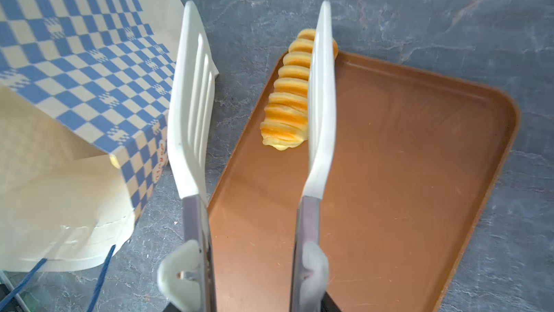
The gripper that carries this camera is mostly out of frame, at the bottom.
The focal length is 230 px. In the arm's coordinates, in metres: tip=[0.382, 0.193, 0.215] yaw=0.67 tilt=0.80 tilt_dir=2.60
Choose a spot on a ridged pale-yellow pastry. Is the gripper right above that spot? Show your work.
Ridged pale-yellow pastry: pixel (284, 127)
Where the gripper would land: (249, 306)
Offset right in the image ≈ -0.012 m (as if seen from straight overhead; perspective puts the point's pixel right of the landing spot)
Offset up in the image ≈ 0.147 m
Image right, in the arm's axes = (cos(yaw), sin(yaw)) = (cos(0.67), sin(0.67)) = (0.784, 0.621)
Image up, in the arm's axes = (-sin(yaw), cos(yaw)) = (-0.621, 0.784)
Move = offset right × image right + offset up × image up = -0.012 × (0.784, 0.621) + 0.147 × (-0.621, 0.784) = (-0.101, 0.108) m
New position = tip + move = (0.382, 0.193) + (-0.101, 0.108) = (0.281, 0.301) m
Length of the move = √((-0.101)² + 0.108²) = 0.148 m
Lined up (within 0.02 m)? 0.148 ≥ 0.02, so no
